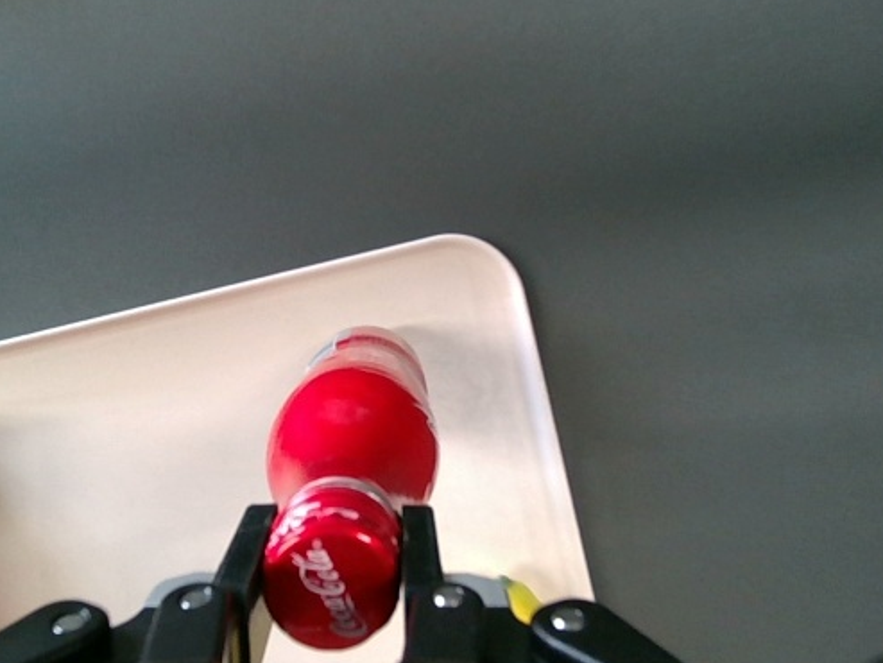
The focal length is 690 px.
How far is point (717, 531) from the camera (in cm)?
32.6
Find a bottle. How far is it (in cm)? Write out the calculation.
Location: (351, 454)
Opposite edges: (270, 484), (431, 490)
Size in the image = sqrt((431 - 270)**2 + (490 - 484)**2) = 161 px
True size ~ 4.2 cm
Depth = focal length * true size / size in the image = 690 * 4.2 / 161 = 18.0 cm
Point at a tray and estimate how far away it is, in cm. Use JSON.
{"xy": [104, 436], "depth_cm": 35.0}
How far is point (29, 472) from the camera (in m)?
0.354
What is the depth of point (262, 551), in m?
0.134
